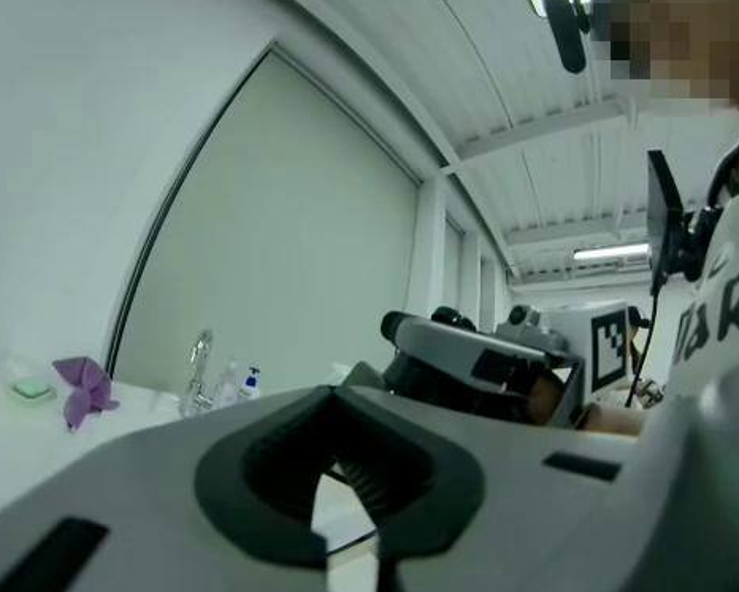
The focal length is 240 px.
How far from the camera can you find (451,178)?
2.108 metres

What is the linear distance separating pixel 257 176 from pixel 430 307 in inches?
53.27

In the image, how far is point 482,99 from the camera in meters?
1.395

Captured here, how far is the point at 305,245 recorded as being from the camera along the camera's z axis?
3.561ft

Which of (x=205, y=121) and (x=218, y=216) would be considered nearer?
(x=205, y=121)

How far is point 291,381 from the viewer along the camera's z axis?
3.366 ft

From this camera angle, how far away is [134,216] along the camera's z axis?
1.424 ft

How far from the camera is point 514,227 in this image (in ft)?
9.659

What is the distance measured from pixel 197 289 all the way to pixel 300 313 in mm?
465

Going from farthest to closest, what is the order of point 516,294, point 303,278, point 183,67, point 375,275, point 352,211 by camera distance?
1. point 516,294
2. point 375,275
3. point 352,211
4. point 303,278
5. point 183,67

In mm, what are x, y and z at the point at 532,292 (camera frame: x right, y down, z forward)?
(2840, -3, 3892)

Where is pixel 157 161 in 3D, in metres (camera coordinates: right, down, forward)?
(-0.607, -0.385, 0.464)

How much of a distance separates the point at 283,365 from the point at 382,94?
5.950 feet

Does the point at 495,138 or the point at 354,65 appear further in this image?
the point at 495,138

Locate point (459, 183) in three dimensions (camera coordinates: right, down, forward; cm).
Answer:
(94.0, -112.0, 224.7)

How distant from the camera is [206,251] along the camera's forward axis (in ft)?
2.429

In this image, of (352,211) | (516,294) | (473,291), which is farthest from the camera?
(516,294)

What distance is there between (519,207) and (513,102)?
1400mm

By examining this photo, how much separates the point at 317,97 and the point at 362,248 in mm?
986

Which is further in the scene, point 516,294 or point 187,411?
point 516,294

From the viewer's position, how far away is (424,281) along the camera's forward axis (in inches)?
68.80

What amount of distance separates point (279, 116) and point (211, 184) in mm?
554

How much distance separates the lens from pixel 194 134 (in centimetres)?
53.3
